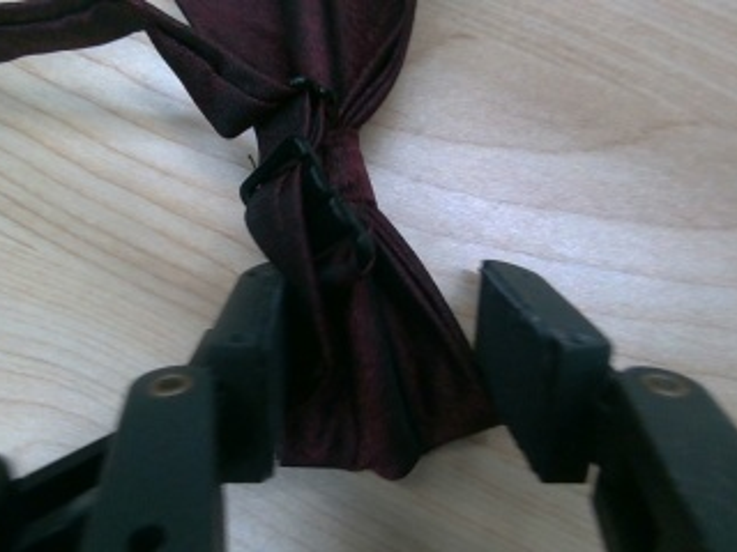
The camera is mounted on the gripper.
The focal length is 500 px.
Q1. Less than 3.6 in from the camera: is that where the spot at (102, 192) is?
A1. no

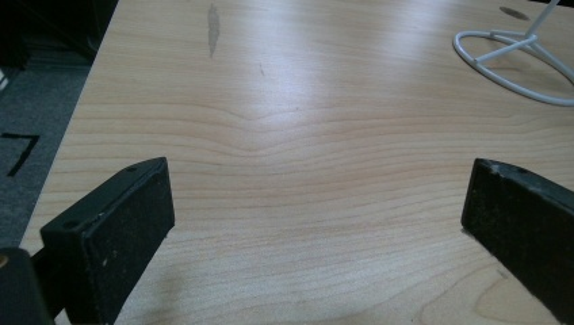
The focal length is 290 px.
Q2. Less than 4 in from the camera: is that where the spot at (131, 75) is?
A2. no

